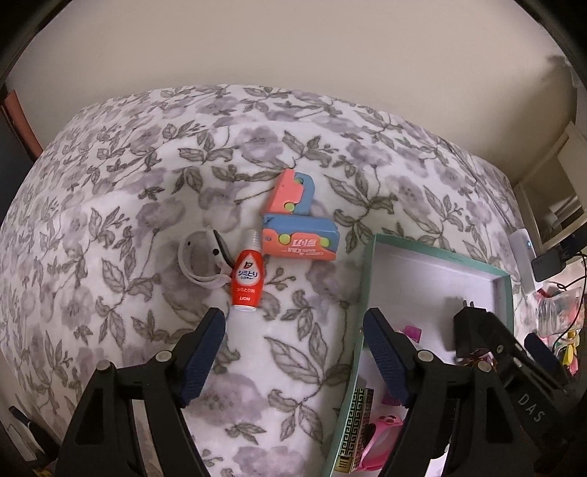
* **real distance the red stain-remover bottle at pixel (247, 272) to the teal-rimmed box at pixel (441, 257):** 208 mm
* **width (the red stain-remover bottle):** 27 mm
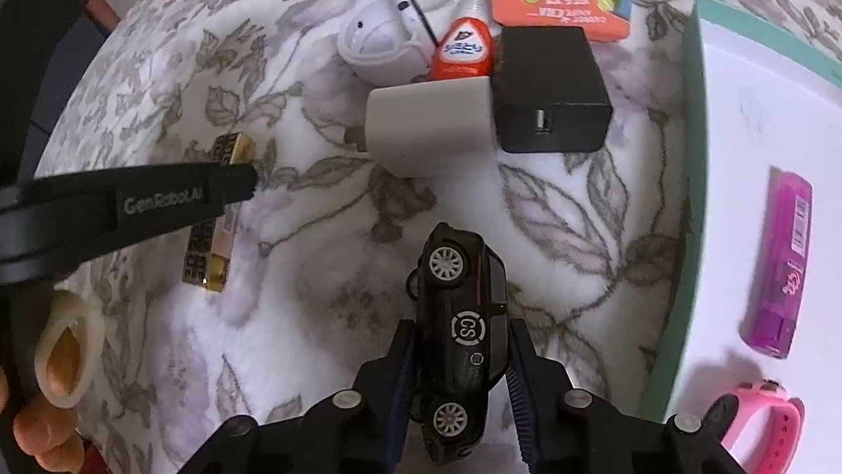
* **real distance the black charger at pixel (551, 102) to the black toy car at pixel (458, 280):** 69 mm
* **width (the black toy car):** 26 mm
